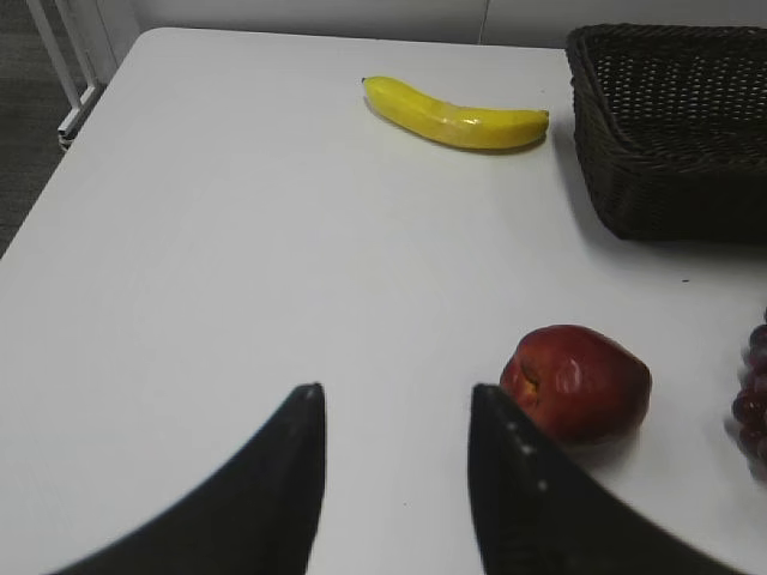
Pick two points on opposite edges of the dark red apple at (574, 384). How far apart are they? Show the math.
Real size ≈ 7.7 cm
Edge pixels: (516, 351), (640, 422)
Apparent size = √((640 - 516)² + (422 - 351)²) = 143 px
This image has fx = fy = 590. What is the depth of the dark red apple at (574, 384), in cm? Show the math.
Depth = focal length × real size / apparent size = 590 × 7.7 / 143 = 31.8 cm
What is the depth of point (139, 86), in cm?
59.4
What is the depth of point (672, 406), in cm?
38.1
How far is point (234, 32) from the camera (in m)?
0.672
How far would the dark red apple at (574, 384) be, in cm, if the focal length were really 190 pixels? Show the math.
Depth = focal length × real size / apparent size = 190 × 7.7 / 143 = 10.2 cm
